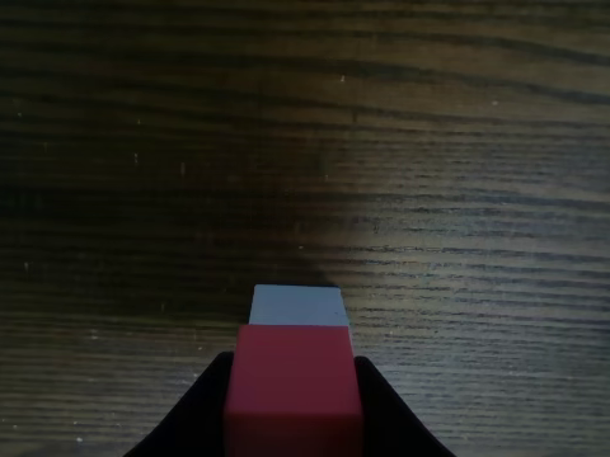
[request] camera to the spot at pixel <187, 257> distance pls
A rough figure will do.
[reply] Estimated at 12 centimetres.
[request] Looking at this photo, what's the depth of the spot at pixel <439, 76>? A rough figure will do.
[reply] 11 centimetres.
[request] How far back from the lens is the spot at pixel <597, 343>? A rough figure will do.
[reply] It's roughly 14 centimetres from the lens.
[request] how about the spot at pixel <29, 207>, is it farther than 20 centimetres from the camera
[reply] nope
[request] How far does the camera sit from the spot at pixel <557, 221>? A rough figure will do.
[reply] It's roughly 12 centimetres from the lens.
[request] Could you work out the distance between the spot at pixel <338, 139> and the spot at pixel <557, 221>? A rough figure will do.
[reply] It comes to 7 centimetres.
